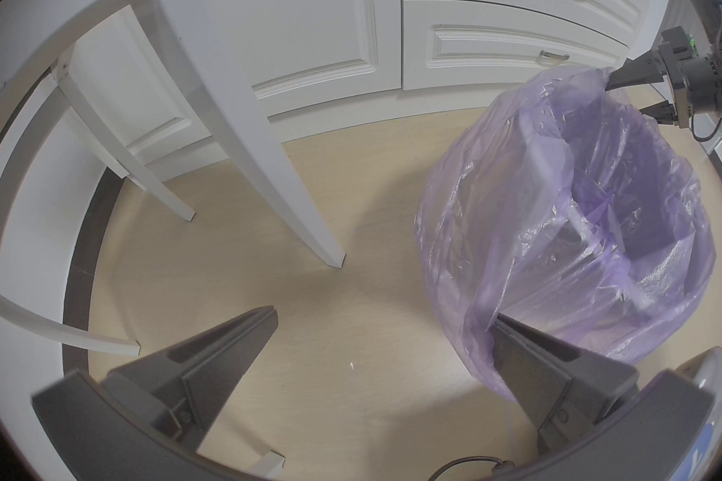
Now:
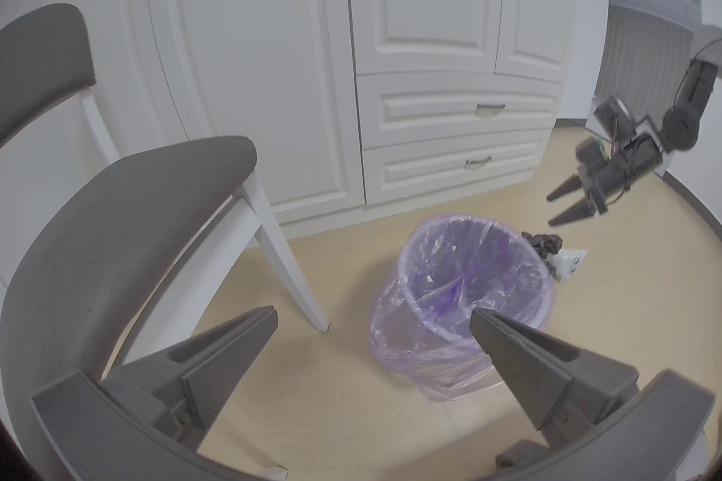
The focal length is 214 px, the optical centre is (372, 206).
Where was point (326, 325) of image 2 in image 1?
[339, 258]
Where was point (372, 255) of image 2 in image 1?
[407, 160]
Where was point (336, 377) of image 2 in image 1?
[351, 338]
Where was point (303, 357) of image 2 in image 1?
[304, 305]
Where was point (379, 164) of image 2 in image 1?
[427, 26]
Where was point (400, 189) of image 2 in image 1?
[452, 71]
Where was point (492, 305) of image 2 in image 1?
[621, 252]
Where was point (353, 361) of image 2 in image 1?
[378, 316]
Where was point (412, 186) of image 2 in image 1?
[468, 71]
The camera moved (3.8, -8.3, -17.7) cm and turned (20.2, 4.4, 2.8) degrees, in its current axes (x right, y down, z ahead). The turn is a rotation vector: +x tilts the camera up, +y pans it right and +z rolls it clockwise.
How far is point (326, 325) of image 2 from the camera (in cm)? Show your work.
In image 1: (339, 258)
Lens distortion: too large to triangulate
Estimated depth ≈ 43.5 cm
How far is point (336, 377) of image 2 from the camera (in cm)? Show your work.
In image 1: (351, 338)
Lens distortion: too large to triangulate
Estimated depth ≈ 36.4 cm
